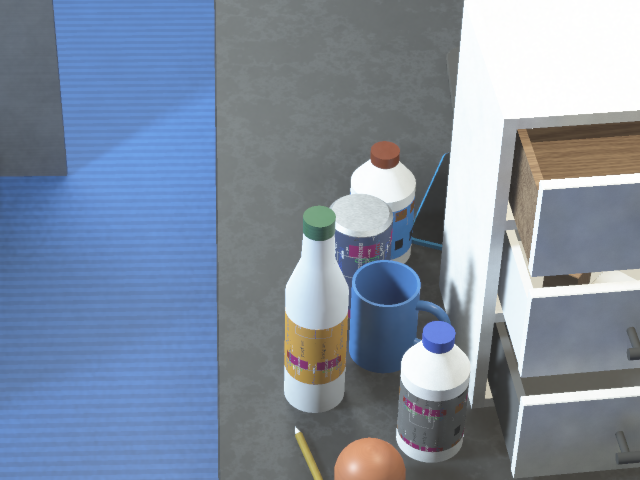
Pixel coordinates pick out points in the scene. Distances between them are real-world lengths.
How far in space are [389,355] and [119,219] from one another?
47.05 inches

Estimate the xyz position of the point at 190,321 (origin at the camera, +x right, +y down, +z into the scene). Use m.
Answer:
(-0.194, 0.122, 2.839)

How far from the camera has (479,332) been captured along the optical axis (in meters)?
1.803

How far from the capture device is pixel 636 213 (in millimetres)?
1615

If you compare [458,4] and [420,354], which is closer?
[420,354]

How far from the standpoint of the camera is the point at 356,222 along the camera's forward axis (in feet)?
6.196

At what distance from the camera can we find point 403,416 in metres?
1.797

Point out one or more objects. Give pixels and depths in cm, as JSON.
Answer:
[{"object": "mug", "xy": [386, 315], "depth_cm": 184.9}]

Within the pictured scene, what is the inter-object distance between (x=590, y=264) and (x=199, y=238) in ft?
4.581

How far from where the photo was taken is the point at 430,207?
208.2 centimetres

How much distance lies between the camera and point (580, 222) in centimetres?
161.3

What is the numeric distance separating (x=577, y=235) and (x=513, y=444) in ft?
0.844

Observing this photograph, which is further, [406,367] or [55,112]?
[55,112]

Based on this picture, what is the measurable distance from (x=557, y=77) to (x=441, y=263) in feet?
1.170

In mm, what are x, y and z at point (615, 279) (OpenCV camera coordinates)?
(276, 37, 1763)

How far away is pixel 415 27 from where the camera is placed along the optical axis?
92.42 inches

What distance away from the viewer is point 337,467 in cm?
174.8
